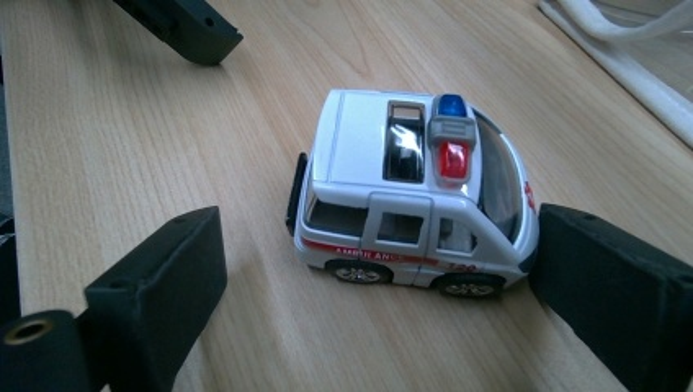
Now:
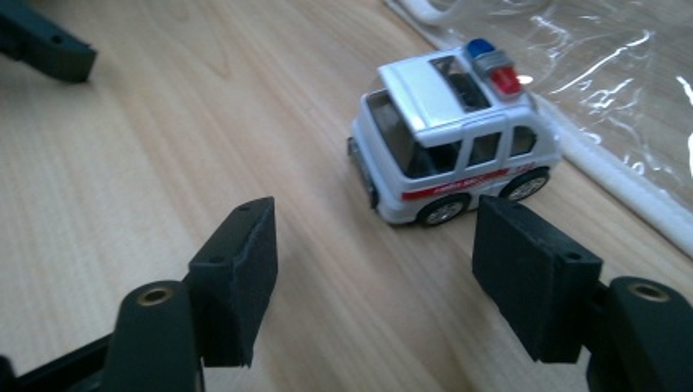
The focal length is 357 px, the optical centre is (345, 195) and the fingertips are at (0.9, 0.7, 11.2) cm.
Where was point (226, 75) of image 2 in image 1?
[365, 74]
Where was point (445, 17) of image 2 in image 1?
[634, 33]
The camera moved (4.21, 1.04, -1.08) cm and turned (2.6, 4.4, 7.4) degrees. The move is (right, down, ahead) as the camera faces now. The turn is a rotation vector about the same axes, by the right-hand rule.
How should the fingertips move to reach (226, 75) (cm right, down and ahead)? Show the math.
In image 1: (365, 74)
Lens distortion: small
Without the rotation = (365, 74) rotated by (-2.6, -4.4, -7.4) degrees = (323, 92)
Shift in x = 323 - 226 = 97 px
Pixels from centre = 323 - 345 = -22 px
Depth = (focal length * move right - pixels from centre * move ahead) / shift = (357 * 4.21 - (-22) * (-1.08)) / 97 = (1502.97 - 23.76) / 97 = 1479.21 / 97 = 15.2 cm
Right of the camera = (x - centre x) * depth / focal length = (226 - 345) * 15.2 / 357 = -5.1 cm
Down from the camera = (y - centre y) * depth / focal length = (75 - 195) * 15.2 / 357 = -5.1 cm
Offset = (right, down, depth) - fingertips = (-5.1, -5.1, 15.2) - (0.9, 0.7, 11.2) = (-6.0, -5.8, 4.0) cm
If I closed now, would that point be between the fingertips? no
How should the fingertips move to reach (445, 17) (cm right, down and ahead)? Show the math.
In image 1: (634, 33)
Lens distortion: small
Without the rotation = (634, 33) rotated by (-2.6, -4.4, -7.4) degrees = (566, 29)
Shift in x = 566 - 445 = 121 px
Pixels from centre = 566 - 345 = 221 px
Depth = (focal length * move right - pixels from centre * move ahead) / shift = (357 * 4.21 - 221 * (-1.08)) / 121 = (1502.97 - (-238.68)) / 121 = 1741.65 / 121 = 14.4 cm
Right of the camera = (x - centre x) * depth / focal length = (445 - 345) * 14.4 / 357 = 4.0 cm
Down from the camera = (y - centre y) * depth / focal length = (17 - 195) * 14.4 / 357 = -7.2 cm
Offset = (right, down, depth) - fingertips = (4.0, -7.2, 14.4) - (0.9, 0.7, 11.2) = (3.1, -7.9, 3.2) cm
If I closed now, would that point be between the fingertips? no
